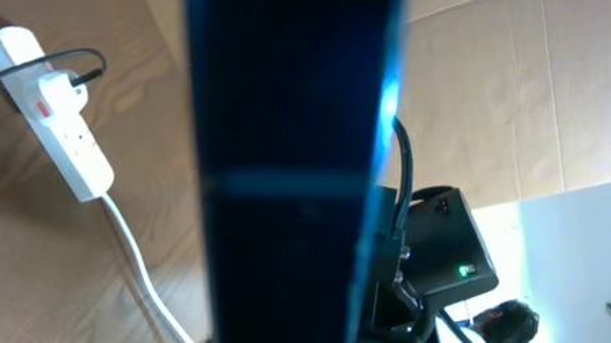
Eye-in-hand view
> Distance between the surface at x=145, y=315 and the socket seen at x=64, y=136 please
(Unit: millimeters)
261 millimeters
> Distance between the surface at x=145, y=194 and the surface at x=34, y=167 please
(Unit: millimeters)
205 millimeters
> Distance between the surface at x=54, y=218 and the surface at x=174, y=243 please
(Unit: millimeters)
242 millimeters
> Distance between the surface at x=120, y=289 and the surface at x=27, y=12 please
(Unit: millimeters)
362 millimeters
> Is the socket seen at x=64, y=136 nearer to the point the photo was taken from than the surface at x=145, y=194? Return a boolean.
True
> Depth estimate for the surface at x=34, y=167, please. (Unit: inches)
18.4 inches
